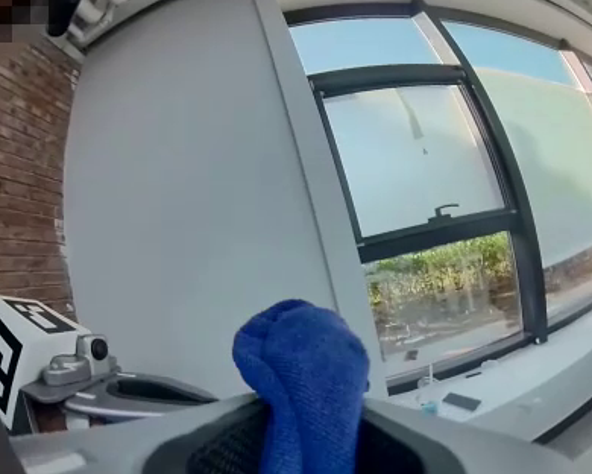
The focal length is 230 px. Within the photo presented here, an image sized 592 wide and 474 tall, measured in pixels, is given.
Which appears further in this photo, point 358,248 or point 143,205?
point 358,248

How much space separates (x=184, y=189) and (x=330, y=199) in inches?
18.91

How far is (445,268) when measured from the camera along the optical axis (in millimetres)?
964

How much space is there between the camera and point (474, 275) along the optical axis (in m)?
0.94

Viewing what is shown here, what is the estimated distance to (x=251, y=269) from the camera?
68.3 cm

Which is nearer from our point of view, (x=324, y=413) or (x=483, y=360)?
(x=324, y=413)

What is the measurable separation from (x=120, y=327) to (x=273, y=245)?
2.176 feet

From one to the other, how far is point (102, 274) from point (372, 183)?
45.95 inches

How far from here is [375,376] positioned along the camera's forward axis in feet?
1.90

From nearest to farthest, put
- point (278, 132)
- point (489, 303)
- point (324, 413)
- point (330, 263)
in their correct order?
1. point (324, 413)
2. point (330, 263)
3. point (278, 132)
4. point (489, 303)

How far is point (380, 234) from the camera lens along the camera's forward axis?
3.041 ft

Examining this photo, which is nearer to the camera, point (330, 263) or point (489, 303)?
point (330, 263)

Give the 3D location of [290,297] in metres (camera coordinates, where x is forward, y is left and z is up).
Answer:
(0.661, 0.017, -0.177)

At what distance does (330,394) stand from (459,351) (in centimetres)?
124.0

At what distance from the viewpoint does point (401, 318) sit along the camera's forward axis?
945mm

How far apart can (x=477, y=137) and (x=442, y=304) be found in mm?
891

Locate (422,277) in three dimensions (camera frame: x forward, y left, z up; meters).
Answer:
(0.969, -0.593, -0.173)

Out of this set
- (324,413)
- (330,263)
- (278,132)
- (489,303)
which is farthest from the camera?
(489,303)

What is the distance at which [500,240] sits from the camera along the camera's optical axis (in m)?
0.94

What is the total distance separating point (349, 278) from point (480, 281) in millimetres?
831

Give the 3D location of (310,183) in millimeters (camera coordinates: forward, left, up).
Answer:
(685, -42, 161)

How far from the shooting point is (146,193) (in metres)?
0.76

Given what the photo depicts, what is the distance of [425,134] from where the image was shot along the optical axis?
101.0 centimetres
